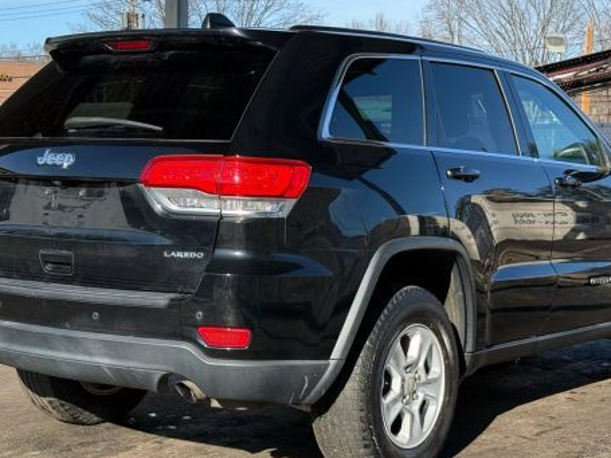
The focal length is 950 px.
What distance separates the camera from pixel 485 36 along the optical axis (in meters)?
45.7

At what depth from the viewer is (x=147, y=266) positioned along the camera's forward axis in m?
3.67

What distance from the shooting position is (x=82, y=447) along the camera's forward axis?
16.0ft

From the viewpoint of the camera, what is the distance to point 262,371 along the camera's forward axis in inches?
142

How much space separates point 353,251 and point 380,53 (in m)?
1.07

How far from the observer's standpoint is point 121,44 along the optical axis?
13.9ft

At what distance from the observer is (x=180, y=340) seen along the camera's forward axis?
360 centimetres

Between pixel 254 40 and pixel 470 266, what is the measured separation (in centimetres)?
150

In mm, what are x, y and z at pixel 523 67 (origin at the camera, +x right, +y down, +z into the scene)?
(1261, -934, 5450)

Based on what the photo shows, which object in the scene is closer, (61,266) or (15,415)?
(61,266)

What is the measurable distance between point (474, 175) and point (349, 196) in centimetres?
98

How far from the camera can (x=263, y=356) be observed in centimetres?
360

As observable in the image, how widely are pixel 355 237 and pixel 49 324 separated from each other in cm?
130

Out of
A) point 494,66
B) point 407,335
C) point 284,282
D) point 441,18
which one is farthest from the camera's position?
point 441,18

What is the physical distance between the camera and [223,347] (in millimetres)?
3542

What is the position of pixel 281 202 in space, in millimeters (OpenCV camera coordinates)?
(-92, -102, 3586)

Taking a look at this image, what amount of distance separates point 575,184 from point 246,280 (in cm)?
261

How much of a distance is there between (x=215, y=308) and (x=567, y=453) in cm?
224

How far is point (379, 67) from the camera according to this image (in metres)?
4.35

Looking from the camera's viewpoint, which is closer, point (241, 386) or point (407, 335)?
point (241, 386)

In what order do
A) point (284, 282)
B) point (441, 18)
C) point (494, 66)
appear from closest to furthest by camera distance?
point (284, 282)
point (494, 66)
point (441, 18)

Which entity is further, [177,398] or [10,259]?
[177,398]

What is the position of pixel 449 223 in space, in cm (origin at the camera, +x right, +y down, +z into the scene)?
(66, -2, 435)
